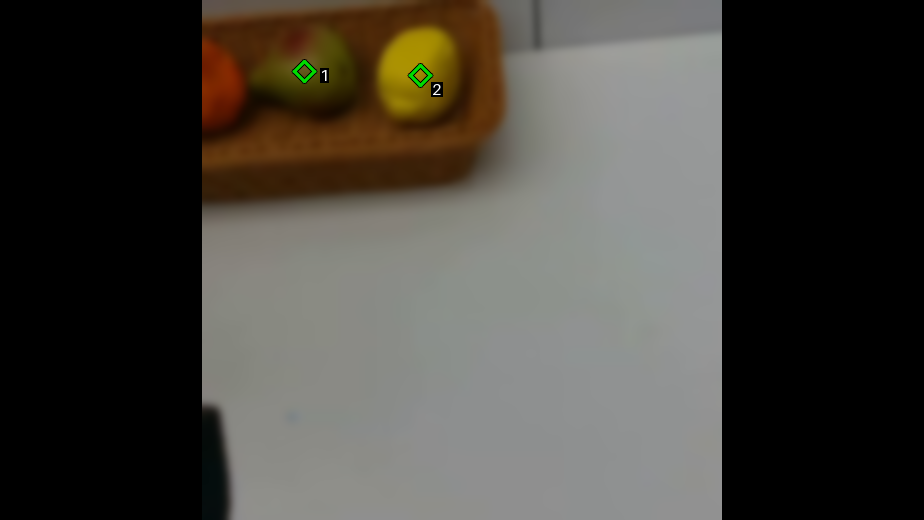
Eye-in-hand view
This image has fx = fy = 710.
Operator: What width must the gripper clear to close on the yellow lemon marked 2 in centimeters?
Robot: roughly 6.8 centimeters
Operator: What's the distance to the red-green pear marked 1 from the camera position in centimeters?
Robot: roughly 55.7 centimeters
